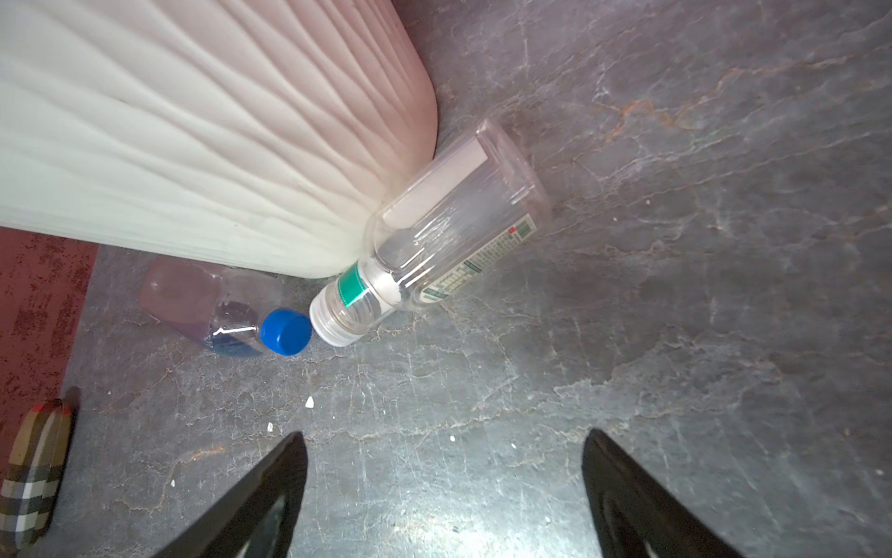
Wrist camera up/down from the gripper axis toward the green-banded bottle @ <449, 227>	Up.
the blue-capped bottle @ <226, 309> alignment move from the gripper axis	0.152 m left, then 0.038 m down.
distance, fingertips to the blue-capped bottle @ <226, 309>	0.204 m.
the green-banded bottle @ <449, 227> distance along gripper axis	0.095 m.
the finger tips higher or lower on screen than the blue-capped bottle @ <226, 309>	Lower.
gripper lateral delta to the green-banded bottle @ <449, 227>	0.007 m right.
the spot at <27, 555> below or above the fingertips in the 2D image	Below.
